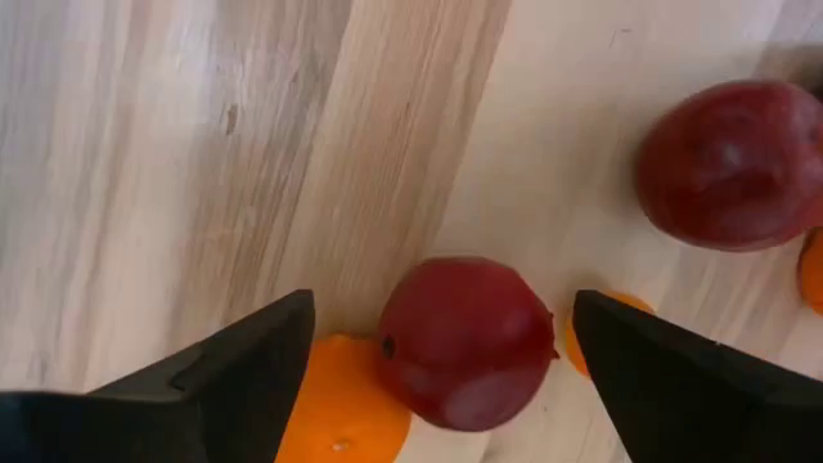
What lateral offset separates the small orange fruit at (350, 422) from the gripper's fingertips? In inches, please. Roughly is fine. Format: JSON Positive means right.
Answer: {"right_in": -1}
